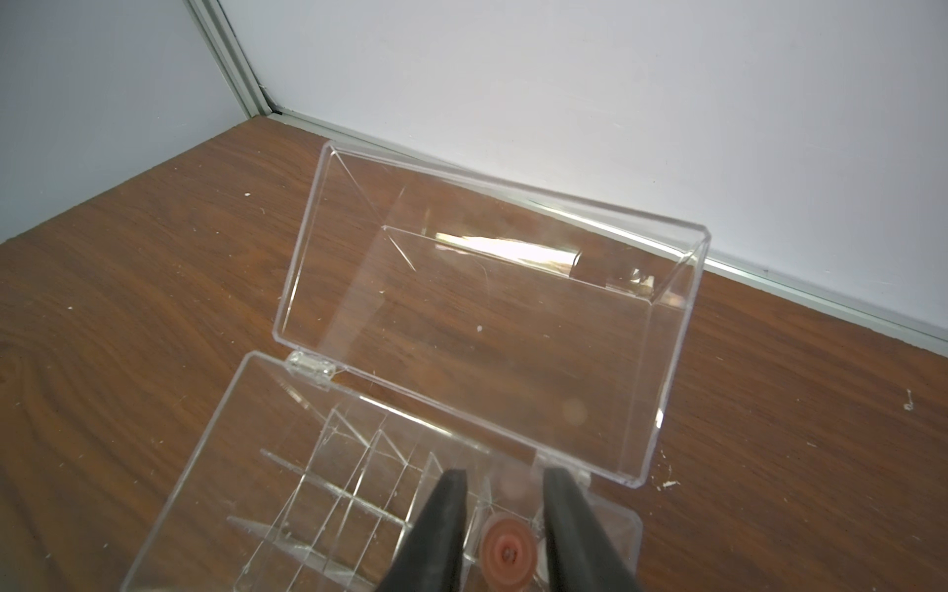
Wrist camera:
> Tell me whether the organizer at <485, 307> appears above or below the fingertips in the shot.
Above.
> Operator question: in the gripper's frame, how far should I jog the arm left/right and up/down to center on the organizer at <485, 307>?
Left 0.2 in, then down 2.3 in.
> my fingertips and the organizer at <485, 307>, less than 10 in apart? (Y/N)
Y.
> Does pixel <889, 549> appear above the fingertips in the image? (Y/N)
N.
